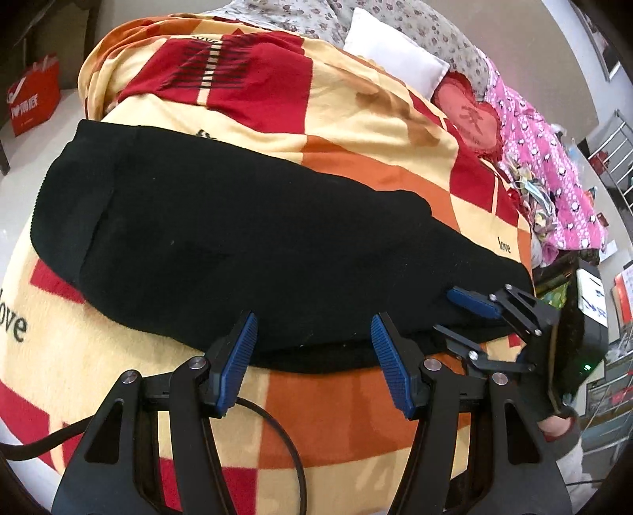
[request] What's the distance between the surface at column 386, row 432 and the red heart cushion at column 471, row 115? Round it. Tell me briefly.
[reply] Estimated: 106 centimeters.
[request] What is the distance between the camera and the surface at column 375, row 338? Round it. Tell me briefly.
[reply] 11 centimeters, roughly.
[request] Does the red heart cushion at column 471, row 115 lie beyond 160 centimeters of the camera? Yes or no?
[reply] no
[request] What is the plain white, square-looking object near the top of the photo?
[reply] A white pillow or cushion
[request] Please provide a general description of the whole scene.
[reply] A folded black garment lies on a bed covered with a patterned blanket in yellow, orange and red. Black grippers with blue pads on their jaws reach in from the bottom and the right. Cushions and a pink patterned fabric are visible towards the top of the photo.
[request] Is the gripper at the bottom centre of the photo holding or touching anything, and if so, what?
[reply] The gripper's jaws are open and do not appear to be grasping anything.
